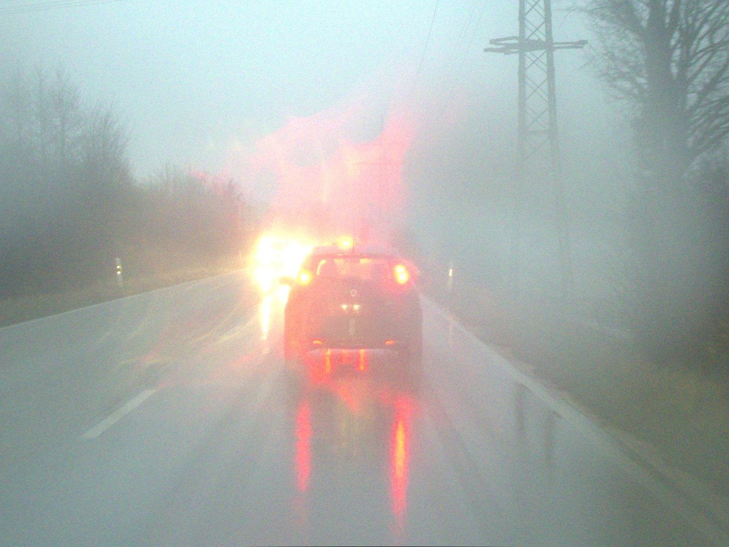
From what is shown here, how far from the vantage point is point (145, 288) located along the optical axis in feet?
147

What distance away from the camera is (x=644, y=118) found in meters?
25.6

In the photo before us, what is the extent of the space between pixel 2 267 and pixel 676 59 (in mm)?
23692

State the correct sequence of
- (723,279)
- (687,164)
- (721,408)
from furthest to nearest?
1. (687,164)
2. (723,279)
3. (721,408)

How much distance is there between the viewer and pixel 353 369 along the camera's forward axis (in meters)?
17.6

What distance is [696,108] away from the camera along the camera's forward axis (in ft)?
86.2

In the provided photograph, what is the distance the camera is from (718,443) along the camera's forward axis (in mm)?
10760

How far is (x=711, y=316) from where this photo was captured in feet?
66.3

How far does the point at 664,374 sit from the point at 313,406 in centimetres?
387

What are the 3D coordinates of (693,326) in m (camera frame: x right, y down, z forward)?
(4.58, 0.74, 21.70)

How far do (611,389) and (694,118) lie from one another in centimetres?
1147

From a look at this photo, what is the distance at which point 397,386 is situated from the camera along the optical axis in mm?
17547

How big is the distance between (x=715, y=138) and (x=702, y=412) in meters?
12.6

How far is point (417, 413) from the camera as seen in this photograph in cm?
1752

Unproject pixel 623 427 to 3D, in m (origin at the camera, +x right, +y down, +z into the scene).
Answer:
(2.18, 1.29, 13.14)

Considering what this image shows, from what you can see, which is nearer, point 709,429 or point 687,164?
point 709,429

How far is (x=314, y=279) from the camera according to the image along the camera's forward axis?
695 inches

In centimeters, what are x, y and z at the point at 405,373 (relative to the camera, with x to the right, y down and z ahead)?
(46, 111, 1748)

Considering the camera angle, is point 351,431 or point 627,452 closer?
point 627,452

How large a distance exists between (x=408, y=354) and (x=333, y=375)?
879 mm

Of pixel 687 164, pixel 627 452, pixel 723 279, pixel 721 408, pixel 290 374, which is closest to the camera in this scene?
pixel 627 452

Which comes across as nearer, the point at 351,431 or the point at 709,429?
the point at 709,429

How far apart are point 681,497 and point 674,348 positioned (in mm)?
11356
